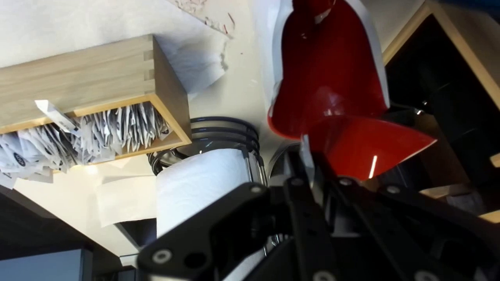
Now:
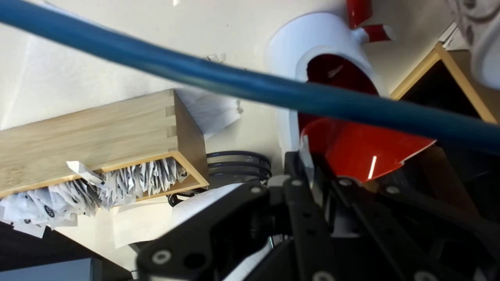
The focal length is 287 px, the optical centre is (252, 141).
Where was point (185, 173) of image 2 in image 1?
[166, 130]
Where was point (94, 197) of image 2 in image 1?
[69, 149]
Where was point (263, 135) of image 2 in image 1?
[249, 99]
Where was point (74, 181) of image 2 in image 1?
[45, 126]
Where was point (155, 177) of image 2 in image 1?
[133, 127]
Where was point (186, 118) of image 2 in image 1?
[167, 69]
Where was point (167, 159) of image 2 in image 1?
[144, 104]
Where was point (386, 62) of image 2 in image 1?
[376, 17]
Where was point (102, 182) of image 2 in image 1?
[75, 128]
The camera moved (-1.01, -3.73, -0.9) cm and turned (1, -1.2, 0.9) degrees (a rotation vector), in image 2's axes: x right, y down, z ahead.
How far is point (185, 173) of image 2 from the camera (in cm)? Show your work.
In image 1: (166, 130)
Lens distortion: small
Without the rotation = (166, 130) rotated by (-1, 1.2, -0.9) degrees = (172, 136)
Disparity in y = 136 - 173 = -37 px
Pixels from centre = 136 - 141 = -5 px
Depth = (focal length * move down - pixels from centre * move ahead) / disparity = (287 * (-3.73) - (-5) * (-0.9)) / (-37) = (-1070.51 - 4.5) / (-37) = -1075.01 / (-37) = 29.1 cm
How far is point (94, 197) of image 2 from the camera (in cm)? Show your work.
In image 1: (69, 149)
Lens distortion: small
Without the rotation = (69, 149) rotated by (-1, 1.2, -0.9) degrees = (77, 157)
Disparity in y = 157 - 197 = -40 px
Pixels from centre = 157 - 141 = 16 px
Depth = (focal length * move down - pixels from centre * move ahead) / disparity = (287 * (-3.73) - 16 * (-0.9)) / (-40) = (-1070.51 - (-14.4)) / (-40) = -1056.11 / (-40) = 26.4 cm
